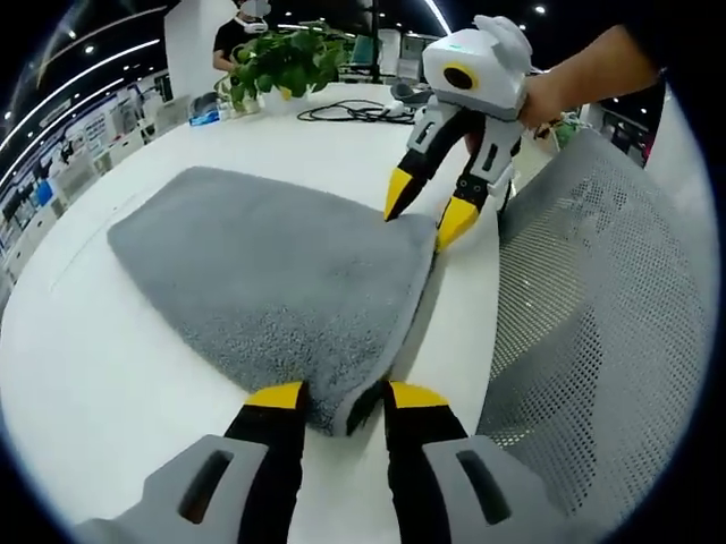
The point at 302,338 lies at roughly 136 mm from the camera.
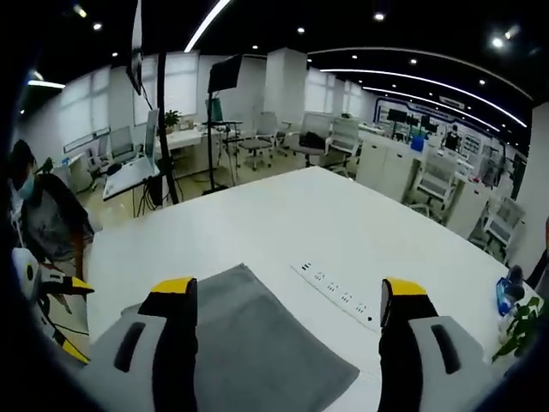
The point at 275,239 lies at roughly 509 mm from the camera.
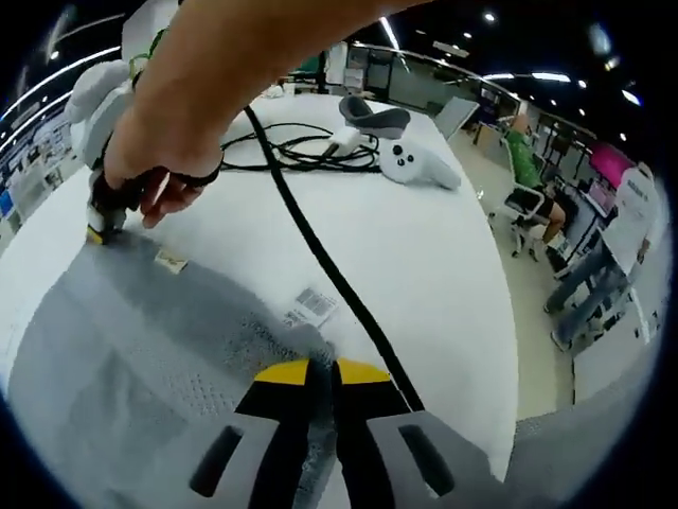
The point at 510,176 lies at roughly 3224 mm from the camera.
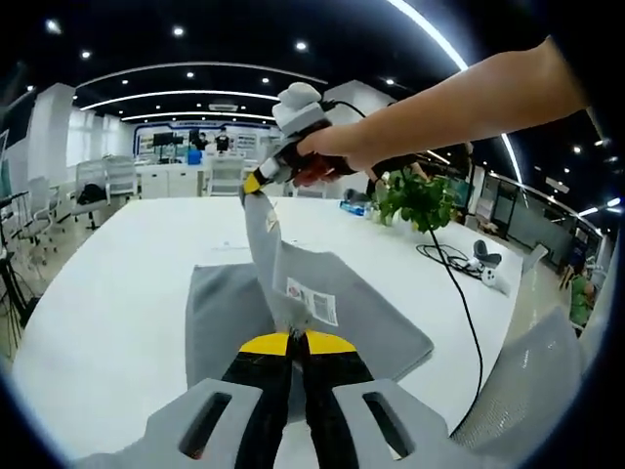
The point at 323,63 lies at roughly 2733 mm from the camera.
